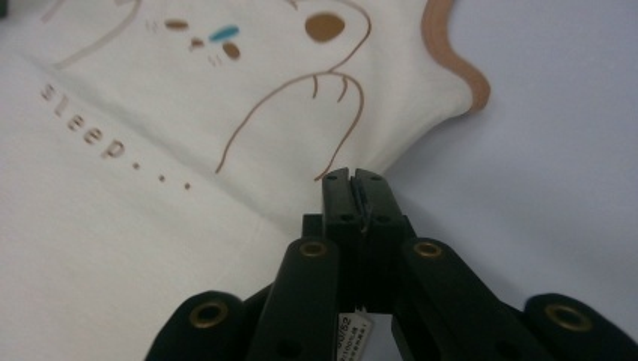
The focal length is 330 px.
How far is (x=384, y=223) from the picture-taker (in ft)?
0.252

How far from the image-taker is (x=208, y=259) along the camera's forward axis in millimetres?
119

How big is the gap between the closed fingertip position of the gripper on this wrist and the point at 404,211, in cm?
2.4

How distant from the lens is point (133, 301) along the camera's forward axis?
4.50 inches

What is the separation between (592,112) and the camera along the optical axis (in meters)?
0.133

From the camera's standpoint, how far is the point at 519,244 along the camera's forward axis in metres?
0.112

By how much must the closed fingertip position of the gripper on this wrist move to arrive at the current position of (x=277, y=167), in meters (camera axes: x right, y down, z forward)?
(-0.025, -0.012, 0.021)

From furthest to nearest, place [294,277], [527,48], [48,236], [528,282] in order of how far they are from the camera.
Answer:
1. [527,48]
2. [48,236]
3. [528,282]
4. [294,277]

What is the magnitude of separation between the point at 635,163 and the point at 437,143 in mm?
73

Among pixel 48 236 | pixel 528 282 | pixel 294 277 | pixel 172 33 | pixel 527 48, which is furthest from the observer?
pixel 172 33

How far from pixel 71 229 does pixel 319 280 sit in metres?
0.119

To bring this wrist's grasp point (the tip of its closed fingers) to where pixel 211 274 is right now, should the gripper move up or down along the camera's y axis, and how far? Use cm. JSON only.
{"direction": "down", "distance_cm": 2.7}

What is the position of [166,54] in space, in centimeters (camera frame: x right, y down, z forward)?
(-8.0, -6.6, 17.1)

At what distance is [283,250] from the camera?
0.116 m

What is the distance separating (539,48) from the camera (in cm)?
15.1

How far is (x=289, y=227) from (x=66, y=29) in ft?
0.603

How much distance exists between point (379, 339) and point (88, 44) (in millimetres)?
209

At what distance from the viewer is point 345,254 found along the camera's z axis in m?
0.079

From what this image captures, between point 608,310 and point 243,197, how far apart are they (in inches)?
5.02

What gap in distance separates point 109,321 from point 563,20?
0.233 m

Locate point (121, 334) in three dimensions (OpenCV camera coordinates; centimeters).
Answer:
(-6.7, 5.2, 11.0)

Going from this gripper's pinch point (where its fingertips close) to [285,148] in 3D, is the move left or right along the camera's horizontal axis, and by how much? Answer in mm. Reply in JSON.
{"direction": "left", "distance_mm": 23}

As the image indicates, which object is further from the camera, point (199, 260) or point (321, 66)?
point (321, 66)

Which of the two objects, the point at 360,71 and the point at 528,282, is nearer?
the point at 528,282

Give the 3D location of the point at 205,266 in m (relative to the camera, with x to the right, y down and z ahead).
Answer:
(-0.041, 0.031, 0.118)

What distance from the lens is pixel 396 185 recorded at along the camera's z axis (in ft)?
0.395
